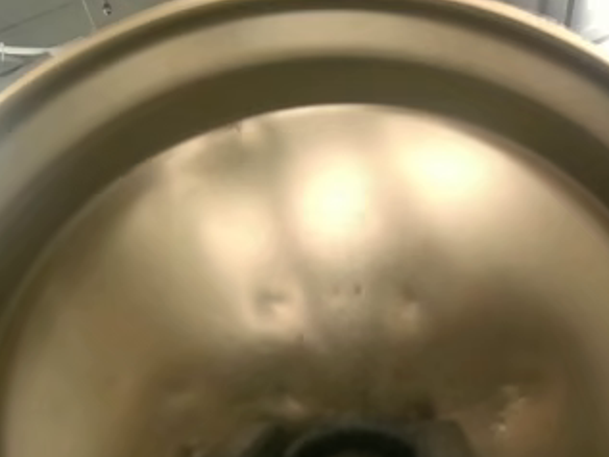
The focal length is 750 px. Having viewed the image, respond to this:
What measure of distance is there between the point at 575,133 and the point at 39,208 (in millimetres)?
99

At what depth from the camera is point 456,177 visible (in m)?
0.14

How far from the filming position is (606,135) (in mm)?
128

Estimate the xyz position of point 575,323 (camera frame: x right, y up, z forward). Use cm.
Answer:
(5.1, -1.8, 13.4)

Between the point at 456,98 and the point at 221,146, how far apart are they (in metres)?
0.04

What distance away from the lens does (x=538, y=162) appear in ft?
0.45

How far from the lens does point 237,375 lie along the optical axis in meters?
0.14

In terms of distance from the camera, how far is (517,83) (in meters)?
0.13

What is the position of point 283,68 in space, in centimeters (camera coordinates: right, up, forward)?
(-0.3, 2.9, 14.1)

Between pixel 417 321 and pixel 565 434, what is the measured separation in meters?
0.04

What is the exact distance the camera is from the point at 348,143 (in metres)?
0.14

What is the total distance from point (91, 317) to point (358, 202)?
55 millimetres

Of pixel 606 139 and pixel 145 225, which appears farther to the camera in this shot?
pixel 145 225

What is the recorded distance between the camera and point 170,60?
141 millimetres

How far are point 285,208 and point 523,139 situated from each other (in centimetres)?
4.7

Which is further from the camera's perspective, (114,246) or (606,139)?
(114,246)

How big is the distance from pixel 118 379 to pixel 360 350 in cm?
4.6

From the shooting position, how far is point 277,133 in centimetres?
14.6

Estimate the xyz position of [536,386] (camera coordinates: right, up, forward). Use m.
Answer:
(0.044, -0.030, 0.135)

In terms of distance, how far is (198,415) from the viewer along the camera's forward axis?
145 mm
